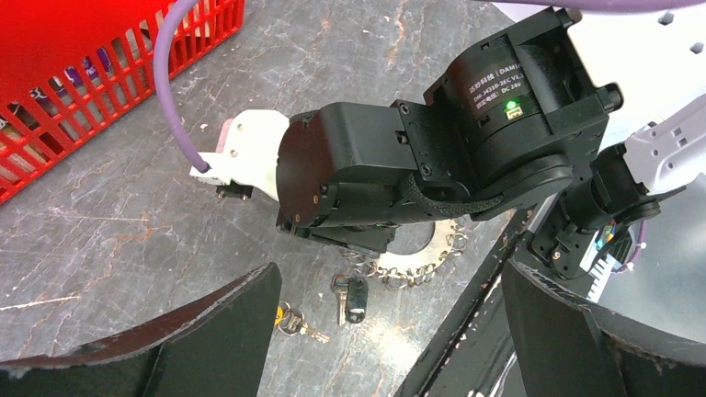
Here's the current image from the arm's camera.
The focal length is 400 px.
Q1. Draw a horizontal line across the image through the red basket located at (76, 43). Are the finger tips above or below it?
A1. Below.

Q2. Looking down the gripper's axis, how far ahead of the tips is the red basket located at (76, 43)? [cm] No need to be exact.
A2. 22 cm.

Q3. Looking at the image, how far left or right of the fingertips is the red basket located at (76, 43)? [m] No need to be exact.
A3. Left by 0.25 m.

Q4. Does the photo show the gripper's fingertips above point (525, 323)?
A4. Yes.

